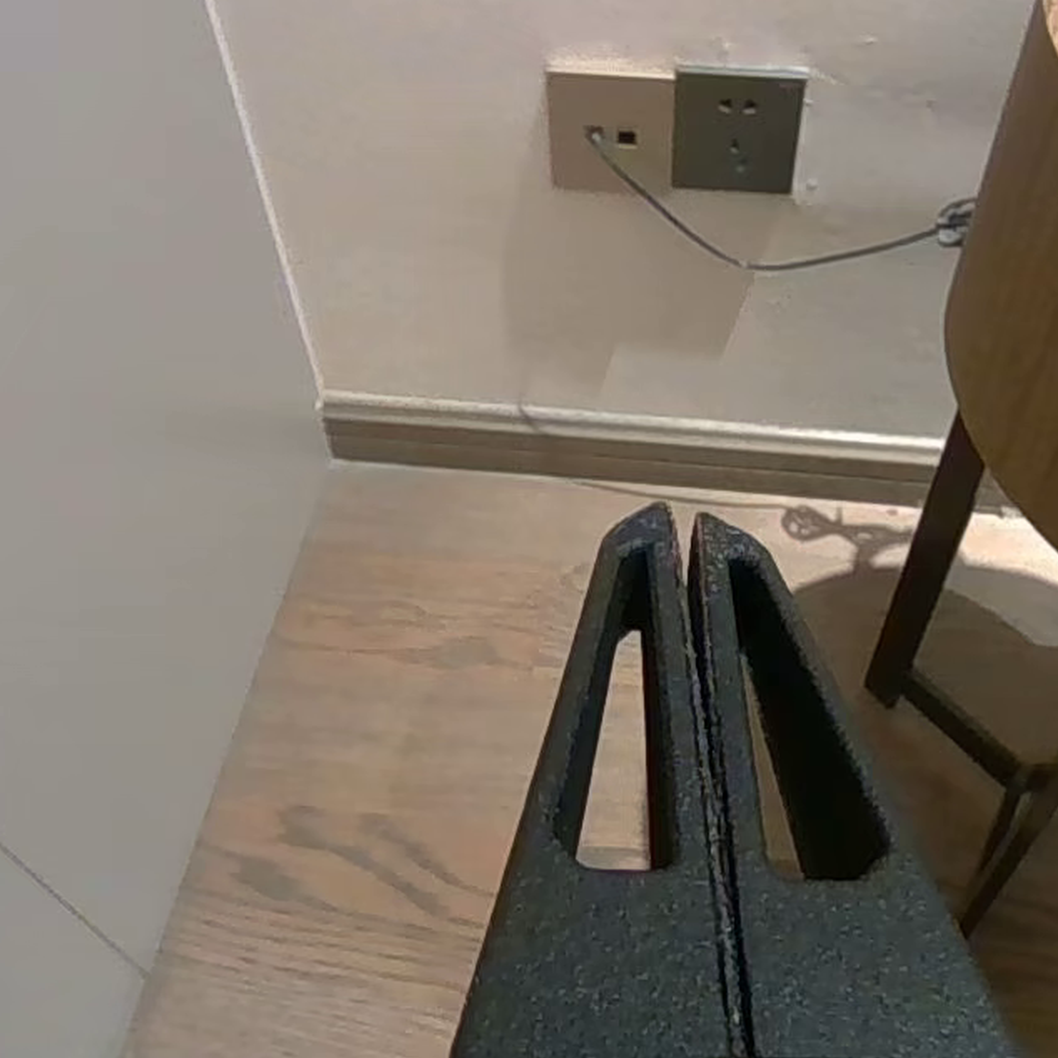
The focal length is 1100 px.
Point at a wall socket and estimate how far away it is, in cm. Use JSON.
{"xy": [736, 104], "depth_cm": 77.9}
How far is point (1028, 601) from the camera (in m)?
1.029
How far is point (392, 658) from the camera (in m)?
1.018
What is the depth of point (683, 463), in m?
1.074
